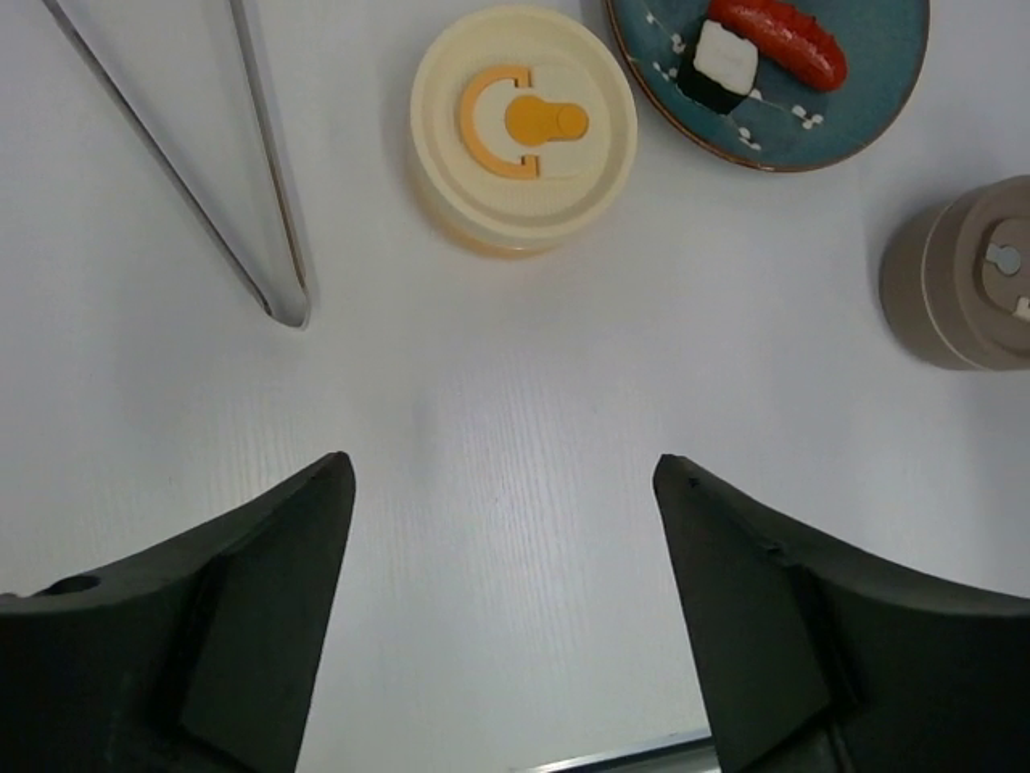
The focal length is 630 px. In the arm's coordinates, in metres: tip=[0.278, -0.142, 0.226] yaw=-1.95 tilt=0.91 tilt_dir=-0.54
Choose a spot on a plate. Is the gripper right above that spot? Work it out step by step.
Plate: at (792, 128)
Spot straight below the gripper: (437, 437)
Error right in the picture ≈ 0.216 m
Error up in the picture ≈ 0.194 m
Picture right, in the arm's axes = (cos(yaw), sin(yaw)) = (cos(-1.95), sin(-1.95)) = (-0.370, -0.929)
Picture up, in the arm's axes = (-sin(yaw), cos(yaw)) = (0.929, -0.370)
Move = error right * picture right + error up * picture up = 0.216 * (-0.370, -0.929) + 0.194 * (0.929, -0.370) = (0.100, -0.272) m
New position = tip + move = (0.278, -0.142) + (0.100, -0.272) = (0.378, -0.414) m
Length of the move = sqrt(0.100^2 + (-0.272)^2) = 0.290 m
Lined up (within 0.02 m)? 0.290 >= 0.02, so no
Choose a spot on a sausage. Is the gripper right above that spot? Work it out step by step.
Sausage: at (789, 36)
Spot straight below the gripper: (437, 437)
Error right in the picture ≈ 0.201 m
Error up in the picture ≈ 0.241 m
Picture right, in the arm's axes = (cos(yaw), sin(yaw)) = (cos(-1.95), sin(-1.95)) = (-0.370, -0.929)
Picture up, in the arm's axes = (-sin(yaw), cos(yaw)) = (0.929, -0.370)
Move = error right * picture right + error up * picture up = 0.201 * (-0.370, -0.929) + 0.241 * (0.929, -0.370) = (0.150, -0.276) m
New position = tip + move = (0.278, -0.142) + (0.150, -0.276) = (0.428, -0.418) m
Length of the move = sqrt(0.150^2 + (-0.276)^2) = 0.314 m
Lined up (within 0.02 m)? 0.314 >= 0.02, so no
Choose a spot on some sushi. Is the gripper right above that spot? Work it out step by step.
Sushi: at (716, 76)
Spot straight below the gripper: (437, 437)
Error right in the picture ≈ 0.151 m
Error up in the picture ≈ 0.207 m
Picture right, in the arm's axes = (cos(yaw), sin(yaw)) = (cos(-1.95), sin(-1.95)) = (-0.370, -0.929)
Picture up, in the arm's axes = (-sin(yaw), cos(yaw)) = (0.929, -0.370)
Move = error right * picture right + error up * picture up = 0.151 * (-0.370, -0.929) + 0.207 * (0.929, -0.370) = (0.136, -0.217) m
New position = tip + move = (0.278, -0.142) + (0.136, -0.217) = (0.414, -0.359) m
Length of the move = sqrt(0.136^2 + (-0.217)^2) = 0.256 m
Lined up (within 0.02 m)? 0.256 >= 0.02, so no
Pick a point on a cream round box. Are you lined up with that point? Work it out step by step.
Cream round box: at (523, 113)
Spot straight below the gripper: (437, 437)
Error right in the picture ≈ 0.034 m
Error up in the picture ≈ 0.161 m
Picture right, in the arm's axes = (cos(yaw), sin(yaw)) = (cos(-1.95), sin(-1.95)) = (-0.370, -0.929)
Picture up, in the arm's axes = (-sin(yaw), cos(yaw)) = (0.929, -0.370)
Move = error right * picture right + error up * picture up = 0.034 * (-0.370, -0.929) + 0.161 * (0.929, -0.370) = (0.137, -0.091) m
New position = tip + move = (0.278, -0.142) + (0.137, -0.091) = (0.415, -0.233) m
Length of the move = sqrt(0.137^2 + (-0.091)^2) = 0.164 m
Lined up (within 0.02 m)? 0.164 >= 0.02, so no
